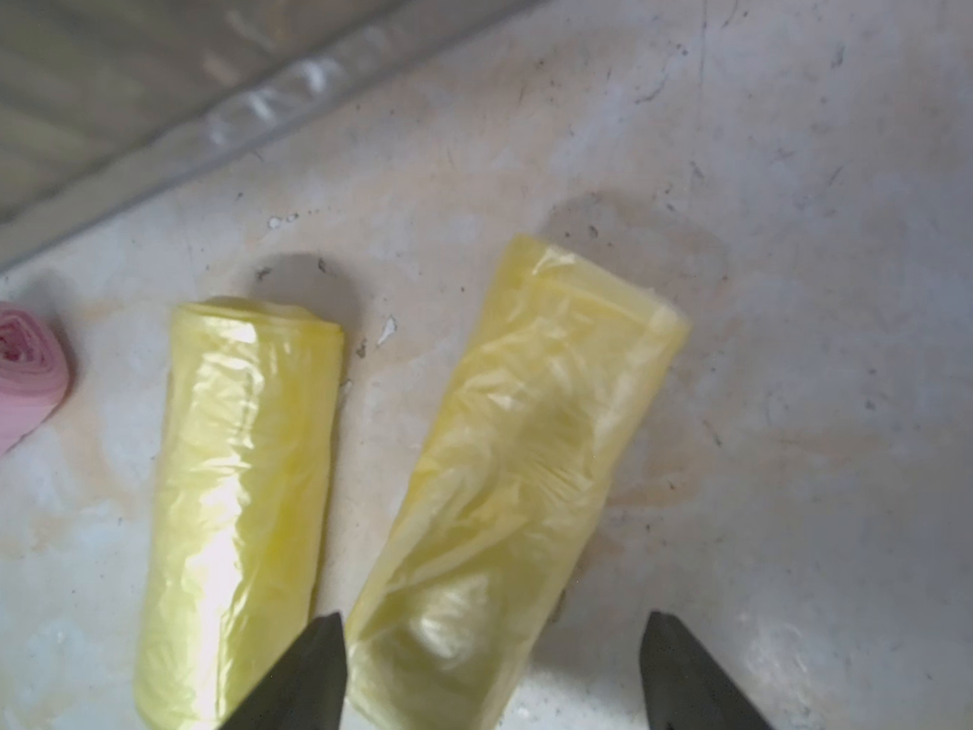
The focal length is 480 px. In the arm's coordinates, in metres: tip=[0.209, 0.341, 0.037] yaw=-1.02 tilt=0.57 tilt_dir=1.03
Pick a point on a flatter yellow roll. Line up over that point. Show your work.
Flatter yellow roll: at (519, 485)
Where the gripper would land: (500, 626)
Offset right in the picture ≈ 0.005 m
Offset up in the picture ≈ 0.027 m
Picture right, in the arm's axes = (cos(yaw), sin(yaw)) = (cos(-1.02), sin(-1.02)) = (0.523, -0.852)
Picture up, in the arm's axes = (-sin(yaw), cos(yaw)) = (0.852, 0.523)
Move = offset right · picture right + offset up · picture up = 0.005 · (0.523, -0.852) + 0.027 · (0.852, 0.523) = (0.026, 0.010) m
Goal = tip + move = (0.209, 0.341) + (0.026, 0.010) = (0.235, 0.351) m
Length of the move = √(0.026² + 0.010²) = 0.028 m
Lined up to begin with (within 0.02 m)? 0.028 ≥ 0.02, so no
